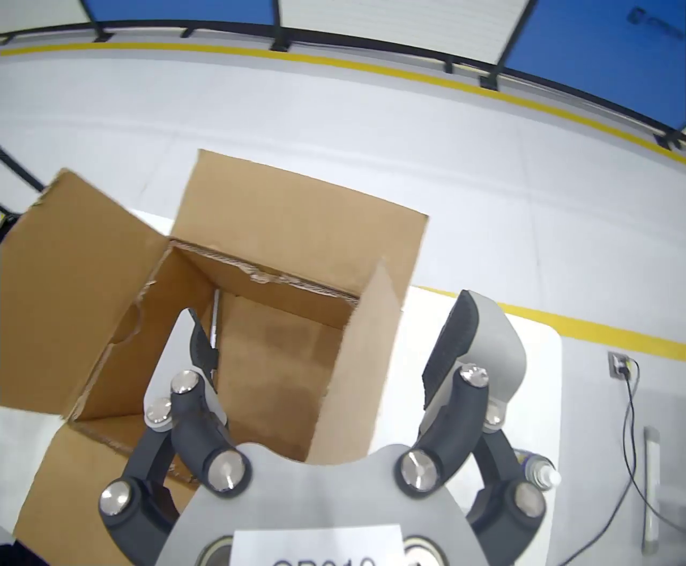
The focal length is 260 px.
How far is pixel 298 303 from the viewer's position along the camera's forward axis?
38.8 centimetres

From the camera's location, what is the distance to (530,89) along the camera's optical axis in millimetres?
1655

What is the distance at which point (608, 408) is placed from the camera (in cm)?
93.8

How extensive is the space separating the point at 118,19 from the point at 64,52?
58.3 cm

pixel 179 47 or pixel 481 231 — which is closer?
pixel 481 231

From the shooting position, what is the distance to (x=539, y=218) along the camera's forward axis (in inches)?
50.54

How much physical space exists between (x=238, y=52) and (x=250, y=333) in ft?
7.461

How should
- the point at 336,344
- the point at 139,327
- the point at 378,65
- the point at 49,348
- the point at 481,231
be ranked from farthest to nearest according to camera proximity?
the point at 378,65, the point at 481,231, the point at 336,344, the point at 139,327, the point at 49,348

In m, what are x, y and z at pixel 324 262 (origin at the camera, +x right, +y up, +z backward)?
(-0.008, 0.024, -0.313)

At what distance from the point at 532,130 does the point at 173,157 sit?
86.57 inches

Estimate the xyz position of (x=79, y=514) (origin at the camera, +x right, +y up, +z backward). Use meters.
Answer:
(-0.232, -0.213, -0.223)

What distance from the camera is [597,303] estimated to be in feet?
3.630

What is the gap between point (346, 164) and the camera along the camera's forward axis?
1401mm

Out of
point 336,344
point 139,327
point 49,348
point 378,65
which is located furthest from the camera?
point 378,65

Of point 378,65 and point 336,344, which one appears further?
point 378,65

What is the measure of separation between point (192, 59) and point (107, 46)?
32.33 inches

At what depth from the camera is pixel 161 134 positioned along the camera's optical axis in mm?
1473

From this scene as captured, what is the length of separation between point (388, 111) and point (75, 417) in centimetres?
190.9

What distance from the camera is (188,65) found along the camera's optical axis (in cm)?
174.0

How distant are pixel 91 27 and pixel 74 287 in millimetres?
2984

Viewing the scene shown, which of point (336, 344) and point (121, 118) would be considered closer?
point (336, 344)

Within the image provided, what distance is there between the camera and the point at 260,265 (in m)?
0.321

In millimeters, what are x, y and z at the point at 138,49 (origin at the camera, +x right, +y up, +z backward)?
(-1446, 1791, -1808)
